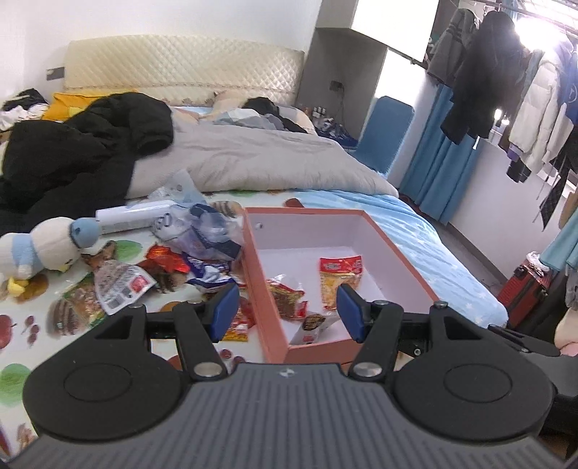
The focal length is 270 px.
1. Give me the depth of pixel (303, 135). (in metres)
roughly 1.290 metres
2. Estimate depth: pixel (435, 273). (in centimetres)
roughly 69.5 centimetres
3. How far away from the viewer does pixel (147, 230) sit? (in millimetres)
roughly 592 millimetres
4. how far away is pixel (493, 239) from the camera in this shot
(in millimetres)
roughly 1778 millimetres
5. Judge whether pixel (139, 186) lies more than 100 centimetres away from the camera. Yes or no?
no
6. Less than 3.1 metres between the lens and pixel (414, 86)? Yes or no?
yes
